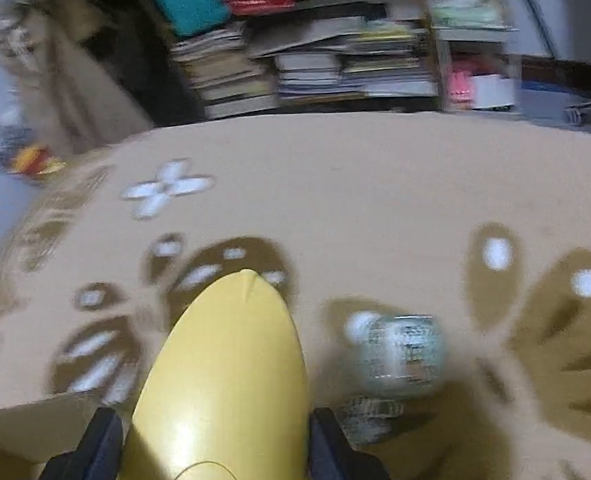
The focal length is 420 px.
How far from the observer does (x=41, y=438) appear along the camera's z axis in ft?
0.731

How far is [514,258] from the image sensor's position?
29.4 cm

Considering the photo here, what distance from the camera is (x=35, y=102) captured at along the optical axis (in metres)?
1.003

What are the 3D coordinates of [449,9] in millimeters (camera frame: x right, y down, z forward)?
(375, -537, 830)

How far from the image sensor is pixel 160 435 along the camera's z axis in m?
0.095

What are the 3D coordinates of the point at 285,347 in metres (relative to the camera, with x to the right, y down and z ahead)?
(-0.003, 0.031, 0.121)

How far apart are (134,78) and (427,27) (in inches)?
32.60

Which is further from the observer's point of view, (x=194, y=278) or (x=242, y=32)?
(x=242, y=32)

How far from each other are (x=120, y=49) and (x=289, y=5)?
54.3cm

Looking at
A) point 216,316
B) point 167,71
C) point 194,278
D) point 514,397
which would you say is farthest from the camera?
point 167,71

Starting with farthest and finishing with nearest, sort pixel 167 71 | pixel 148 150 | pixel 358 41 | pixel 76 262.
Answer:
pixel 167 71 > pixel 358 41 > pixel 148 150 > pixel 76 262

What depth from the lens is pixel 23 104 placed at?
3.326ft

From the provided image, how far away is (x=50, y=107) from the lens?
1.010m

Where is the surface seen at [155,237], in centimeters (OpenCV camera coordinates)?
(-13.8, -0.4, 40.4)

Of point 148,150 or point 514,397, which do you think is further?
point 148,150

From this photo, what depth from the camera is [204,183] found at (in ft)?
1.458

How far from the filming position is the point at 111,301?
36.1 centimetres

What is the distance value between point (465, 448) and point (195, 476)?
0.199m

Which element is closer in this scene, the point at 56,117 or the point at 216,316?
the point at 216,316

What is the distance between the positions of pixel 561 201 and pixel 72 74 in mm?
1172

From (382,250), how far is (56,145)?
112.1cm

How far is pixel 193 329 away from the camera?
0.120m

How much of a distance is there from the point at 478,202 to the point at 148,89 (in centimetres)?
111.0
